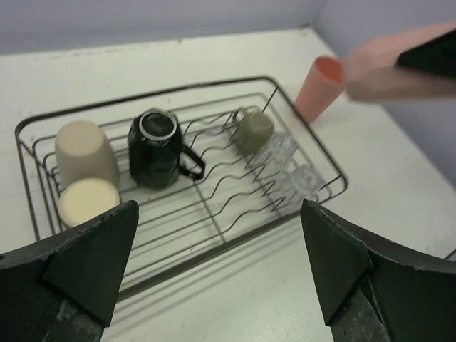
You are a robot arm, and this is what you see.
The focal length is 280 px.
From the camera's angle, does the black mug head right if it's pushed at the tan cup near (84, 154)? No
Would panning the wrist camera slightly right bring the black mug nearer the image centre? No
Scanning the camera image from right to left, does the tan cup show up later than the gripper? Yes
